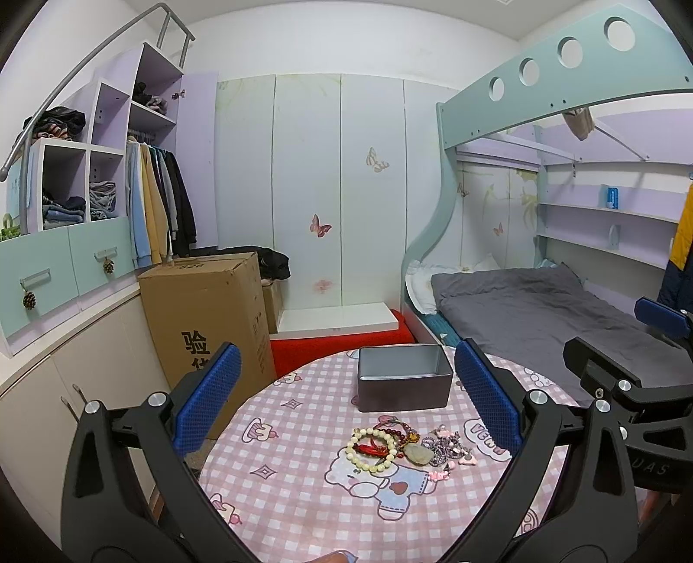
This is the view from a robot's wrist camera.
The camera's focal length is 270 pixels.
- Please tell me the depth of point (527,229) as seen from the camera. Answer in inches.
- Point (527,229) sits about 65.5 inches away.
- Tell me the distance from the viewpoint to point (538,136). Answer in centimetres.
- The camera is 148.7 centimetres from point (538,136).
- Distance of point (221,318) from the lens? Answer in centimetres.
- Roughly 84.2 centimetres from the viewpoint.
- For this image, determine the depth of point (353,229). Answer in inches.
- That's 60.8 inches.
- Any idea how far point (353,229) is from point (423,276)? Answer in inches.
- Around 19.5 inches.
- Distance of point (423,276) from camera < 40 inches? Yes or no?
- no
